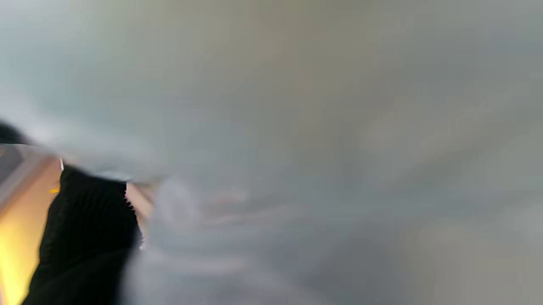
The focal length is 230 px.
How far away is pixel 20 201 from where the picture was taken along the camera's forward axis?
0.612m

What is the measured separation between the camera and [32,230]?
550 millimetres

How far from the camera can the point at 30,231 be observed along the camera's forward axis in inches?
21.67

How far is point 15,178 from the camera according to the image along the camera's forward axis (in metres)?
0.666
